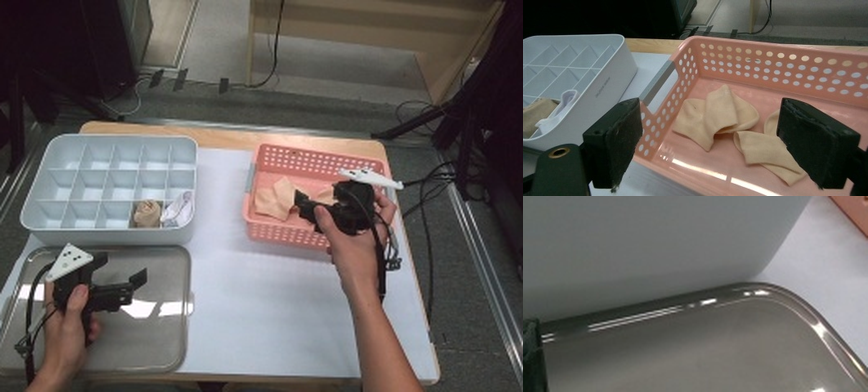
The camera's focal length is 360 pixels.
> Ranking pixel <766, 294> and the organiser at <567, 233> by distance from the camera, which comes out farther? Tell me briefly.
pixel <766, 294>
> I'd like the distance from the camera to pixel <558, 301>. Tell me briefly.
That's 14.1 cm.
> closer one? pixel <724, 385> / pixel <853, 274>
Tell me briefly.
Pixel <724, 385> is in front.
> Compared with pixel <732, 246>, is pixel <555, 387> farther from the camera? True or false?
false
> is pixel <645, 254> further away than 30 cm from cam
True or false?
false
> How long would a straight line from the organiser at <567, 233> to pixel <555, 387> be? Tell me briefly.
Roughly 5.8 cm.
